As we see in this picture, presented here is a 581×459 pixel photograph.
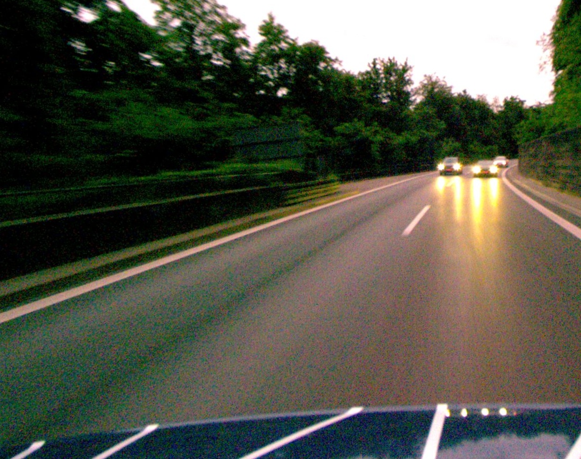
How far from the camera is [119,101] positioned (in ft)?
103

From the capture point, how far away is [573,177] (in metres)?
15.5

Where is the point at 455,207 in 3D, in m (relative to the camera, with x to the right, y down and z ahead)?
(5.41, -0.64, 15.51)

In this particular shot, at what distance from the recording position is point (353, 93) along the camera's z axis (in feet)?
245

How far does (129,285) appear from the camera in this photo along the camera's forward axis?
8.00m

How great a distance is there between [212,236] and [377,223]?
158 inches

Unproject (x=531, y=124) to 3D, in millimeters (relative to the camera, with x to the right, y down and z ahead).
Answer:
(20240, -8750, 37238)

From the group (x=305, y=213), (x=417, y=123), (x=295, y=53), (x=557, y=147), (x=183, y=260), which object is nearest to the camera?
(x=183, y=260)

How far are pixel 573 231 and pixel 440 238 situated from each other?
2914 mm

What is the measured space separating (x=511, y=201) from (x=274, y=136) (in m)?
11.6

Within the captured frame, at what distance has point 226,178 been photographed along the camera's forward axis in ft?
53.0

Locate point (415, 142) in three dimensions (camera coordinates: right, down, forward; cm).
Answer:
(1802, -1254, 6916)

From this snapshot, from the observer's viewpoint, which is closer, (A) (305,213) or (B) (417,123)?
(A) (305,213)

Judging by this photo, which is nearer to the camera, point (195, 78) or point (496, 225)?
point (496, 225)

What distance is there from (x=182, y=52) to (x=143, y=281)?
176 ft

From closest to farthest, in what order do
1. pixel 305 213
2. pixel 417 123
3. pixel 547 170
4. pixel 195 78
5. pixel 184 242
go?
pixel 184 242, pixel 305 213, pixel 547 170, pixel 195 78, pixel 417 123

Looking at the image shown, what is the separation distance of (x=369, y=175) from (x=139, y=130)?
28.3 metres

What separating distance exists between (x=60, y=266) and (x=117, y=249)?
3.69 feet

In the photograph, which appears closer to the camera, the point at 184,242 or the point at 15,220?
the point at 184,242

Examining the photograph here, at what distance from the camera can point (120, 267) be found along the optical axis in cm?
863

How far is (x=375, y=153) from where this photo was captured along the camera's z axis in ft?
182

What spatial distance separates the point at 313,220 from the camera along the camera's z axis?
13.9m

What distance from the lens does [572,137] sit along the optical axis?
15.6 metres
